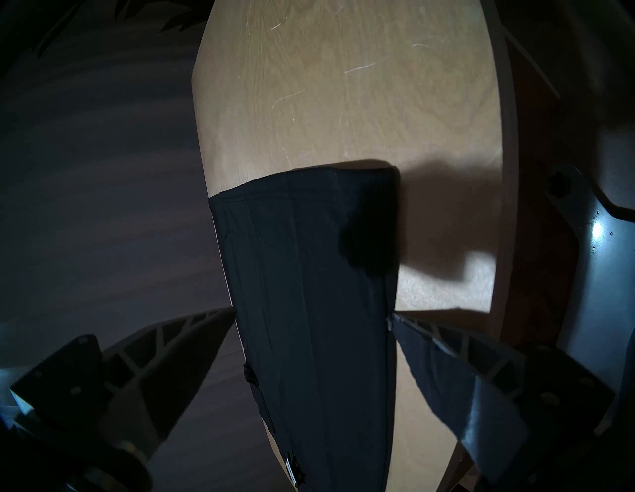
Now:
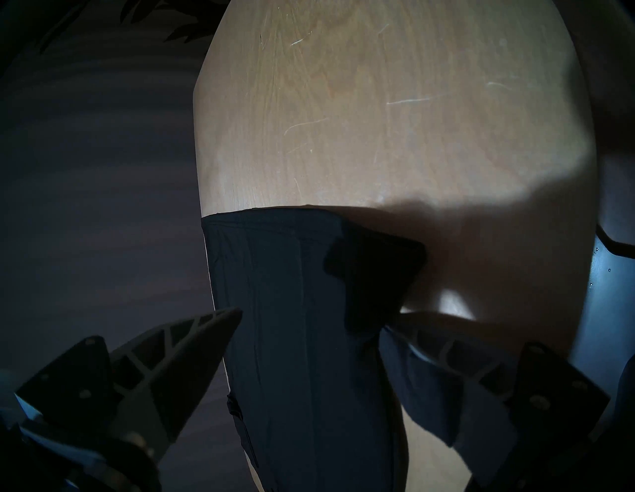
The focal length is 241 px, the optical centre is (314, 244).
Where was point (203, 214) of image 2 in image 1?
[209, 195]
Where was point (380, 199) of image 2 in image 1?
[346, 153]
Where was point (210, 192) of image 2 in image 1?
[214, 172]
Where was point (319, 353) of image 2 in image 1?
[312, 298]
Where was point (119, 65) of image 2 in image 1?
[117, 60]
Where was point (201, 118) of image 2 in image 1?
[201, 103]
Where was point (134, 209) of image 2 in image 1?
[144, 197]
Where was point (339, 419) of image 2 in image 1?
[333, 355]
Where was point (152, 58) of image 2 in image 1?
[149, 49]
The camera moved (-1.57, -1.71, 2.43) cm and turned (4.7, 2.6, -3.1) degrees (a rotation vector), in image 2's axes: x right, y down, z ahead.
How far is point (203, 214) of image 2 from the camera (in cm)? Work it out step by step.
Same point in image 1: (209, 195)
Lens distortion: small
Corrected for the turn = (209, 195) rotated by (-4.7, -2.6, 3.1) degrees = (200, 209)
Disparity in y = 209 − 214 = -5 px, too small to triangulate
Depth ≈ 51.5 cm
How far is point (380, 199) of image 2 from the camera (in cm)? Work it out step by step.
Same point in image 1: (346, 153)
Lens distortion: small
Corrected for the turn = (346, 153) rotated by (-4.7, -2.6, 3.1) degrees = (338, 177)
Disparity in x = 338 − 380 = -42 px
Pixels from centre = 338 − 314 = 24 px
Depth = (focal length × move right − pixels from centre × move ahead) ÷ disparity = (241 × (-1.57) − 24 × 2.43) ÷ (-42) = (-378.37 − 58.32) ÷ (-42) = -436.69 ÷ (-42) = 10.4 cm
